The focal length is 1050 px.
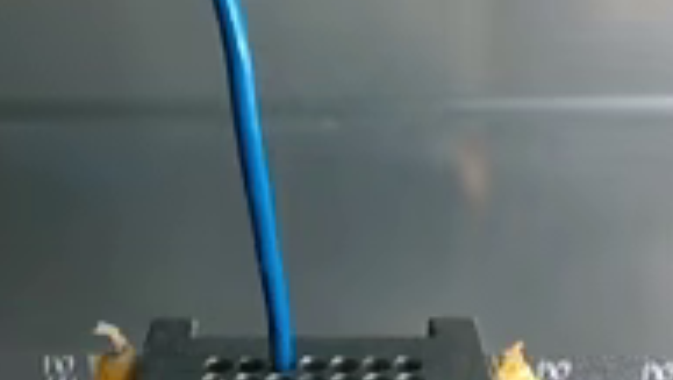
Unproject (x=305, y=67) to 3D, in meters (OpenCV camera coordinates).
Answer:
(-0.006, -0.022, 0.195)

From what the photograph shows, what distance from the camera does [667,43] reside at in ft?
0.627

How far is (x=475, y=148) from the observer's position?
197 millimetres

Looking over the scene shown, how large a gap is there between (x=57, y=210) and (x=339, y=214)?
55 millimetres

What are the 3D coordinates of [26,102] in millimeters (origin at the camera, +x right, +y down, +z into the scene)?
(-59, -17, 198)

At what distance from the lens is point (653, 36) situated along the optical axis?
0.626ft

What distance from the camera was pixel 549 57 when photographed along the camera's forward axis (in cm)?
19.2

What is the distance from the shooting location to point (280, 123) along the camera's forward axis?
0.647 feet

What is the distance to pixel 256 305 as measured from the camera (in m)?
0.207

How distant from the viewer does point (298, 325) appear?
20.7cm

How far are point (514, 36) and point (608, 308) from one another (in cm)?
5.6

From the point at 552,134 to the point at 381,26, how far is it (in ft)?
0.122

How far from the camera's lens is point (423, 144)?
0.197 metres

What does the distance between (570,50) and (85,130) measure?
91mm
